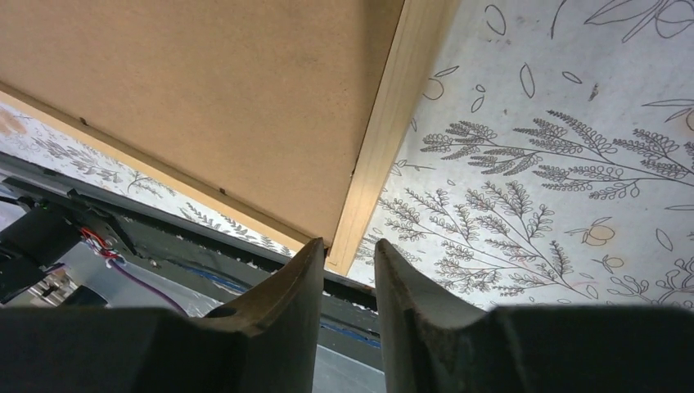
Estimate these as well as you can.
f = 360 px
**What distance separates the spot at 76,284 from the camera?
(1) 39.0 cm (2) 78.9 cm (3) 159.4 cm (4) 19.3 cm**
(2)

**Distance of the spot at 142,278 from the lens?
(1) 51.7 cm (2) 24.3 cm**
(1)

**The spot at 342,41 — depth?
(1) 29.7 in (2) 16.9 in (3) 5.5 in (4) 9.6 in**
(3)

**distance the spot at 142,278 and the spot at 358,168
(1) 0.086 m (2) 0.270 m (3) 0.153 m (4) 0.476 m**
(4)

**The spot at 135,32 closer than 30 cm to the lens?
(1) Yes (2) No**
(1)

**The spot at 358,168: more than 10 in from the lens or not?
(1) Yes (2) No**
(2)

